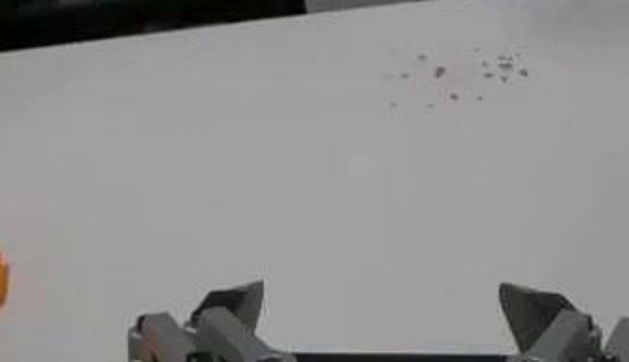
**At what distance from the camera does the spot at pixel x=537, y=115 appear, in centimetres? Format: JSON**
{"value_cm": 44.1}

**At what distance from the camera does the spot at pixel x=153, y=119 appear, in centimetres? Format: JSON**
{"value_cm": 54.6}

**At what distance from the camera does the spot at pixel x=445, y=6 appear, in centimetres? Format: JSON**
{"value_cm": 61.2}

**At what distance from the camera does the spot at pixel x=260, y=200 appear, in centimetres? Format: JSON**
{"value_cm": 42.9}

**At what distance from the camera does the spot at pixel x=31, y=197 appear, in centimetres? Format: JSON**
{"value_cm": 49.0}

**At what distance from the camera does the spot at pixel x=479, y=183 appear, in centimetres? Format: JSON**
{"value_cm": 39.7}

